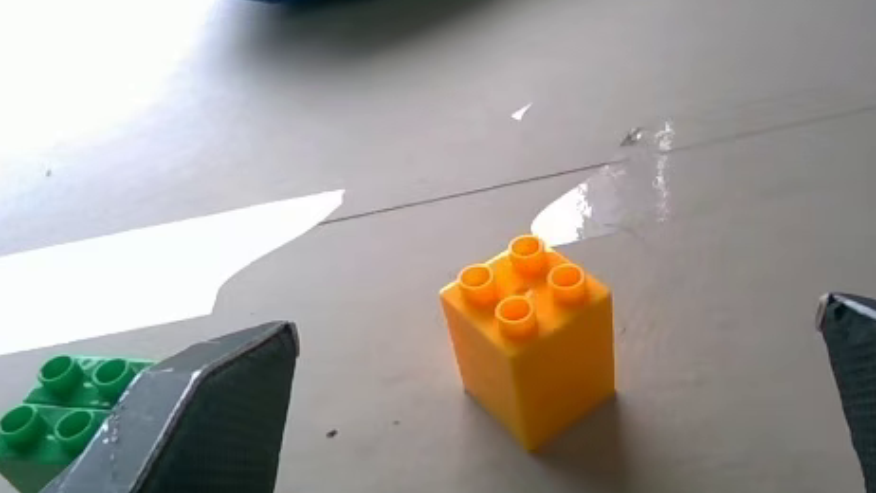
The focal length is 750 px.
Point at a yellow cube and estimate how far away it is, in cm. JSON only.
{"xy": [529, 336], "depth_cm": 17.6}
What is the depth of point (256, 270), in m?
0.278
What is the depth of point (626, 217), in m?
0.264
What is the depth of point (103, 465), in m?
0.064
